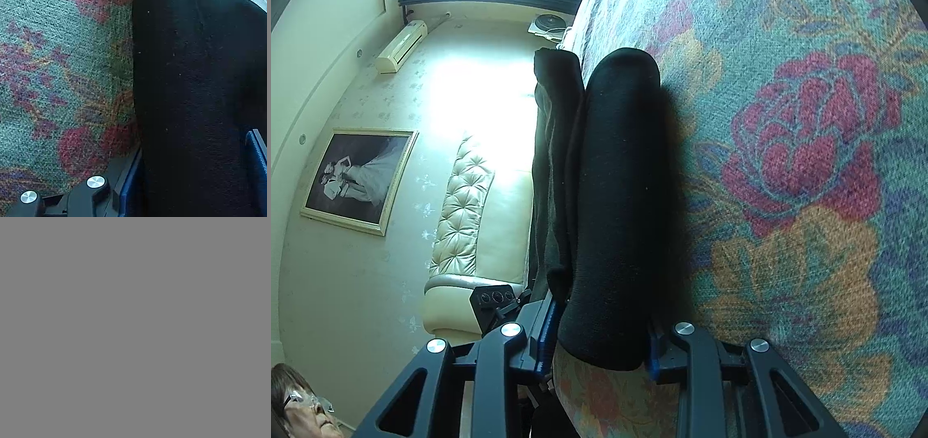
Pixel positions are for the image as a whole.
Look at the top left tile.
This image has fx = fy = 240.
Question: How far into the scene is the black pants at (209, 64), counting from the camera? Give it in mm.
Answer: Depth: 114 mm.

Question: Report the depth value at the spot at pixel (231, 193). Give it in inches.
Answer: Depth: 3.4 in.

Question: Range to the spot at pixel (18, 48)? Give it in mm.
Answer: The depth is 103 mm.

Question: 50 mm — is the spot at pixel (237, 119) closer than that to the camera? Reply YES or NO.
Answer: NO

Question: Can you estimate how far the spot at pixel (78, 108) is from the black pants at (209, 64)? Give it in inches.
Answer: It's about 2.7 in.

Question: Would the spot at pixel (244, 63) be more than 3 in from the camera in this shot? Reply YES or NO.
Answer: YES

